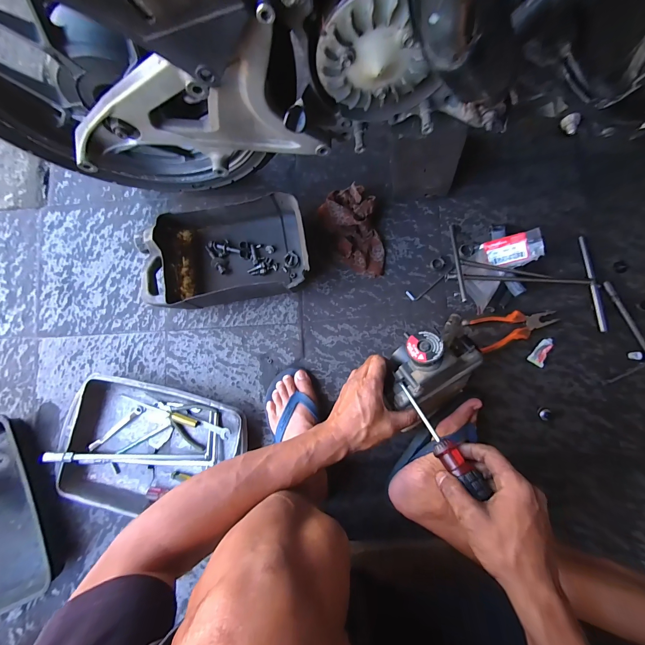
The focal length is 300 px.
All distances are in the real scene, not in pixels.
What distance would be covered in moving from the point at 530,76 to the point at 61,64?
1.772 feet

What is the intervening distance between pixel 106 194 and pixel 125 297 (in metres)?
0.242

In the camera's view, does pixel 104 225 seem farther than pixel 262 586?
Yes

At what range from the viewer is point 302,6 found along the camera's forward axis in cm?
27.0

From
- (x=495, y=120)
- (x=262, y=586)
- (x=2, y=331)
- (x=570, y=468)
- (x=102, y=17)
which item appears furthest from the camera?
(x=2, y=331)

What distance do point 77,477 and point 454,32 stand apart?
0.854 metres

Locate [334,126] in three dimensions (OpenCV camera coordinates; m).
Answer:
(0.018, -0.279, 0.422)

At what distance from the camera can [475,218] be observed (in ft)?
2.003

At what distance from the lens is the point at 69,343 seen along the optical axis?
2.111 ft

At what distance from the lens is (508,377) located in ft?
1.902

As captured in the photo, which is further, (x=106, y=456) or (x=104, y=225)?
(x=104, y=225)

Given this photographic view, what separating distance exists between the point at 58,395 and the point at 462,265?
2.883 ft

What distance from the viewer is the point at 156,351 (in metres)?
0.634

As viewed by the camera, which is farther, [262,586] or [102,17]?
[102,17]

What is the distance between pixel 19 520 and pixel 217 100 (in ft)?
2.928

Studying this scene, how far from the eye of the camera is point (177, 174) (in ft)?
1.940

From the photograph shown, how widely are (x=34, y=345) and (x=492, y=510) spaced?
882 millimetres

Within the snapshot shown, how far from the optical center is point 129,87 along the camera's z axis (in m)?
0.345

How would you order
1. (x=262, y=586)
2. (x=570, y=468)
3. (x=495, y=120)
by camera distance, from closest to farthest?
1. (x=262, y=586)
2. (x=495, y=120)
3. (x=570, y=468)

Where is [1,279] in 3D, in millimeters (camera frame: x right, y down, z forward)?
(-723, -98, 666)

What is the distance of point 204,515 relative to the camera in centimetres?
30.2

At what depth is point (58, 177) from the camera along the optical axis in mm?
676

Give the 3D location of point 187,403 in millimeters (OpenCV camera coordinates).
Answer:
(-282, 169, 619)
